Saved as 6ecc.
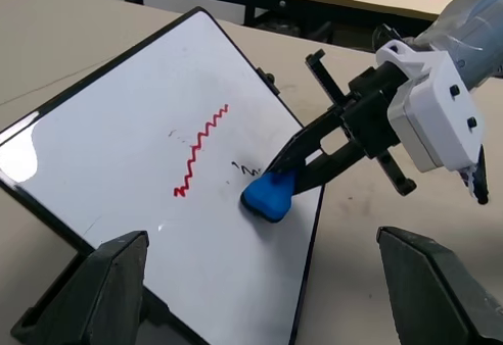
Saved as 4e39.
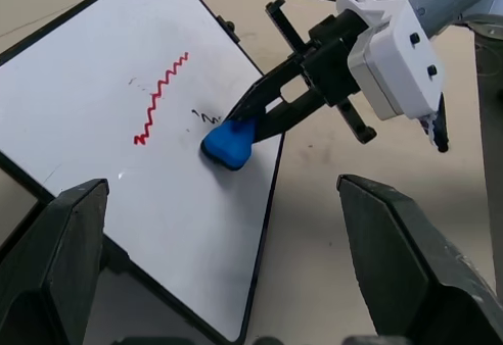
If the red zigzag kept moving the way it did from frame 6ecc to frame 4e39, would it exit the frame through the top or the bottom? The top
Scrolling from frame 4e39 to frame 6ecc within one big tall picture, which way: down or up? Up
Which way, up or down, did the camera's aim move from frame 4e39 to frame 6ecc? Up
